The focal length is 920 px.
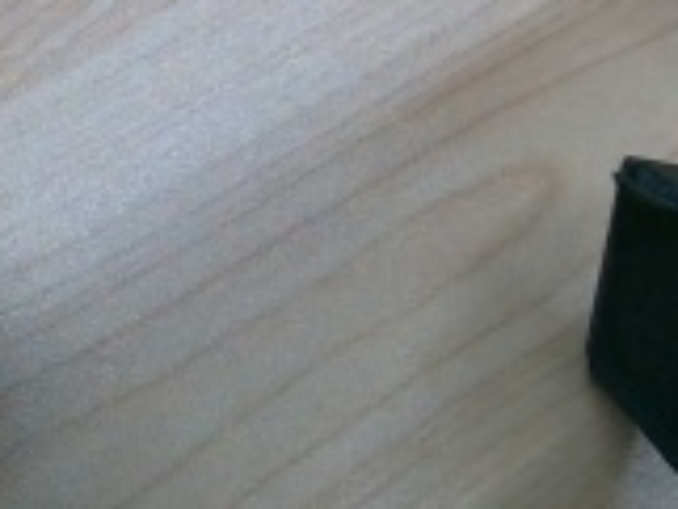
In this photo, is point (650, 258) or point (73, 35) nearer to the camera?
point (650, 258)

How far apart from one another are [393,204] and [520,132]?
20 millimetres

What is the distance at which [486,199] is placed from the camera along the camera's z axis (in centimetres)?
11.5

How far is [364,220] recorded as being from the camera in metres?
0.11

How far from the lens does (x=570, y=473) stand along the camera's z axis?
0.10 m

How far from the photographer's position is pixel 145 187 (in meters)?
0.11

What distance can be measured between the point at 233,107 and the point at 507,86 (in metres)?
0.04

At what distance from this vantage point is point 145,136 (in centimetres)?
11.1

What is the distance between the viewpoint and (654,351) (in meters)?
0.09

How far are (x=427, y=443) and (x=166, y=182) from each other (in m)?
0.04

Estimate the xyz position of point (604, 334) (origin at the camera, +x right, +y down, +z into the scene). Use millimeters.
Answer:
(28, 8, 103)

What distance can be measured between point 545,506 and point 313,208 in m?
0.04

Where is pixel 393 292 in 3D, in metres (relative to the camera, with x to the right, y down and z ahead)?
(0.006, 0.004, 0.108)

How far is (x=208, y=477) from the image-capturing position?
9.6cm

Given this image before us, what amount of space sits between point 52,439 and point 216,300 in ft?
0.08

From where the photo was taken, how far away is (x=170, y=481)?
9.5 centimetres

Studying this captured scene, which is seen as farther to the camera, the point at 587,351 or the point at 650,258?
the point at 587,351

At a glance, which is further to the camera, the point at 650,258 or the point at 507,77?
the point at 507,77

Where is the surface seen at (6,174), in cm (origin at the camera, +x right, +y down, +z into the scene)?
(-4.0, -1.0, 10.6)

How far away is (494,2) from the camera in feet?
0.42

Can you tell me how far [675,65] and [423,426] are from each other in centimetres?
6.2
